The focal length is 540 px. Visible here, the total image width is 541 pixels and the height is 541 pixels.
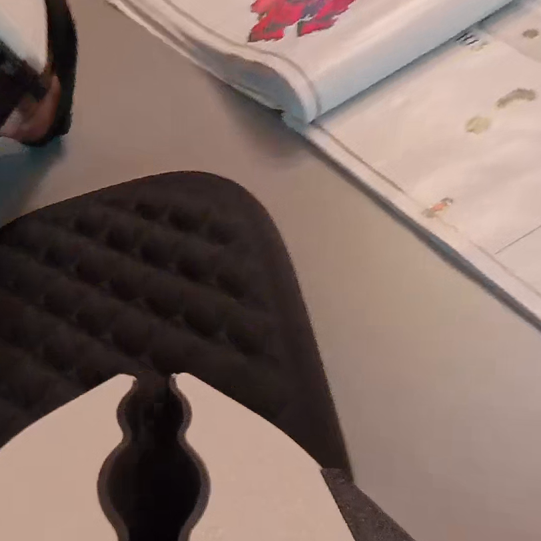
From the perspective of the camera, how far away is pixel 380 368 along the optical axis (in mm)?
170

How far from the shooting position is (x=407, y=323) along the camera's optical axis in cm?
17.9

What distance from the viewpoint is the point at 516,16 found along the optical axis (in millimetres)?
269

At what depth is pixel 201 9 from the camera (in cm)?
31.2

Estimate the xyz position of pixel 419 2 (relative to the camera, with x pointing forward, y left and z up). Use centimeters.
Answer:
(25.3, -5.1, 9.2)

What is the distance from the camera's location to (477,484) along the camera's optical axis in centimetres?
14.4

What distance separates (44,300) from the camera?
0.176m

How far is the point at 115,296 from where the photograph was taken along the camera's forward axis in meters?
0.174

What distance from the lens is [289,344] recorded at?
0.157 meters

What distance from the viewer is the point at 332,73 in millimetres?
238
